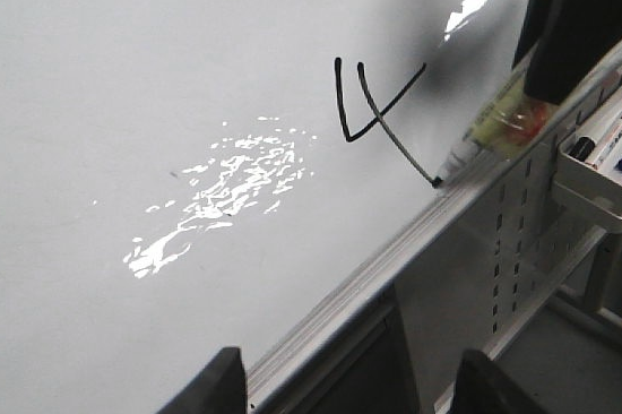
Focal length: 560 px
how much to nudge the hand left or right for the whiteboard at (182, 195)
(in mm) left: 80
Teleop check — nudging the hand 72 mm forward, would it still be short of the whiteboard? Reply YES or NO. YES
